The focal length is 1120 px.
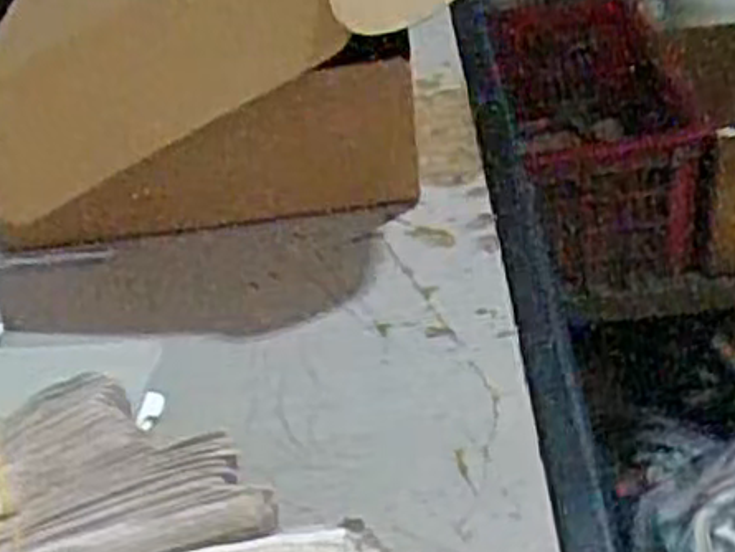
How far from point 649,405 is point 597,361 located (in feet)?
0.310

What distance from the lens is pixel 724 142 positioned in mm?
1122

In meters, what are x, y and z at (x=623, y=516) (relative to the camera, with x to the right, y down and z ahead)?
(0.247, 0.232, 1.069)

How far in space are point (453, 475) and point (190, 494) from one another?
0.092 m

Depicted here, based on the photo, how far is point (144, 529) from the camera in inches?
12.87

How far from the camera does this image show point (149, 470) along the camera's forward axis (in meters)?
0.354

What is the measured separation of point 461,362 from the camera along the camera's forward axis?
1.410 feet

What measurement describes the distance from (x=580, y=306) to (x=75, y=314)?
788 millimetres

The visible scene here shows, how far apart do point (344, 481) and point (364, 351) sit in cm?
7.6

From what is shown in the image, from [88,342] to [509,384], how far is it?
17.5 cm

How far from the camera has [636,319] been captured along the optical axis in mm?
1247

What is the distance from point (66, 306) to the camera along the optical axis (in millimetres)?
531

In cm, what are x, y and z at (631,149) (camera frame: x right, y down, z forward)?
(25.9, -12.2, 110.9)

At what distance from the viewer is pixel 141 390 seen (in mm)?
433

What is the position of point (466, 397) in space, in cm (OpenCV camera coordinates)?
(3.6, 4.5, 41.1)

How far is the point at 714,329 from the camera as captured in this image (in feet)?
4.134

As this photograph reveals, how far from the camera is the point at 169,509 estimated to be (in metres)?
0.334
